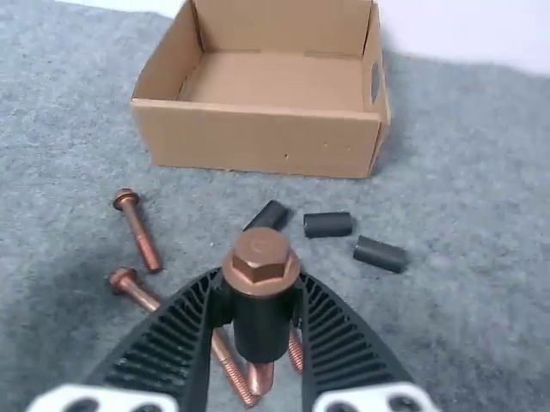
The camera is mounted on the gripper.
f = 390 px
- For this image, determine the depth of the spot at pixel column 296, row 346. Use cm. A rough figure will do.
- 24 centimetres
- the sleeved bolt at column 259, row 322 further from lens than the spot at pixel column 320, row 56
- Nope
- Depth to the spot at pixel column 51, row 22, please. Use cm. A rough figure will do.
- 49 centimetres
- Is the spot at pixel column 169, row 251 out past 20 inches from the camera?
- Nope
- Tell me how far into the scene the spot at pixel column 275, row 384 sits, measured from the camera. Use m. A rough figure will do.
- 0.23 metres
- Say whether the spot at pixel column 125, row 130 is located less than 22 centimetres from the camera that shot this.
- Nope
